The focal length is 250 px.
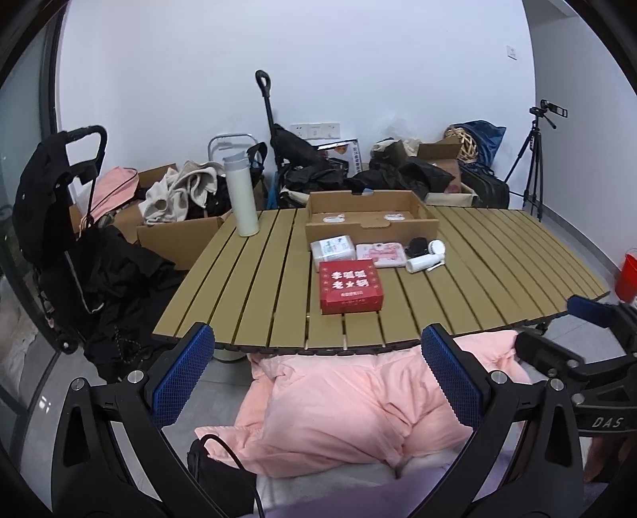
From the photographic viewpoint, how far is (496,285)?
404 millimetres

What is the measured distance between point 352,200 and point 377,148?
1.632 feet

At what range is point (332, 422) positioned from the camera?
0.216 m

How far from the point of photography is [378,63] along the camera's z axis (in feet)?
3.005

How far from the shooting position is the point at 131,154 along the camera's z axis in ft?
3.735

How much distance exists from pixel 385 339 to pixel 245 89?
1262 millimetres

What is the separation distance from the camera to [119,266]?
1.922 ft

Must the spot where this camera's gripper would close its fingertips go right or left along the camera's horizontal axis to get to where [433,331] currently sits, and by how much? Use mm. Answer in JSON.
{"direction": "right", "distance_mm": 53}

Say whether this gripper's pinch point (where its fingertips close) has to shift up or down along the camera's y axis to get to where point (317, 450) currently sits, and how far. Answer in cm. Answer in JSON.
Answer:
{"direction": "down", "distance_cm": 16.2}

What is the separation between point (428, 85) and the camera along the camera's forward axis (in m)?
0.946

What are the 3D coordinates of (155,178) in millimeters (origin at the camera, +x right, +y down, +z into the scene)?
(-963, -453, 1194)

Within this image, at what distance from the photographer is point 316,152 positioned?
999 mm

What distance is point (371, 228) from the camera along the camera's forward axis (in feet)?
1.698

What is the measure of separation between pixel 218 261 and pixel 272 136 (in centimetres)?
65.2

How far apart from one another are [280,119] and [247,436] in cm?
125.4

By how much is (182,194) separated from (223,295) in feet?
1.739

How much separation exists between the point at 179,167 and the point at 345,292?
4.285ft

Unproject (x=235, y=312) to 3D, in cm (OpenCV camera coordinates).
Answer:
(-14.0, 10.2, 40.3)

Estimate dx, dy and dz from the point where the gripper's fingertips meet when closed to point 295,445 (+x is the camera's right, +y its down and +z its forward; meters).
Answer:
(-0.021, 0.160, 0.063)

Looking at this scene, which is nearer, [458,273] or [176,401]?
[176,401]

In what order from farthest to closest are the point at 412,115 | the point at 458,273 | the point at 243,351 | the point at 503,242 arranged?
the point at 412,115 > the point at 503,242 > the point at 458,273 > the point at 243,351

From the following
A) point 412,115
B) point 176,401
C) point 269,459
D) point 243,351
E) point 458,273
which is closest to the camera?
point 176,401

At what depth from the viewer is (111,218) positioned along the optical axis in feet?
2.885

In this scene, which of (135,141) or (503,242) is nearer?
(503,242)

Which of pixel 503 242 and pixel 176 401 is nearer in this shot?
pixel 176 401

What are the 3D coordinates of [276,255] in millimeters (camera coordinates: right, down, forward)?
(-91, 2, 551)

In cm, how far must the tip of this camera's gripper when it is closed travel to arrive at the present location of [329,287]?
26.9
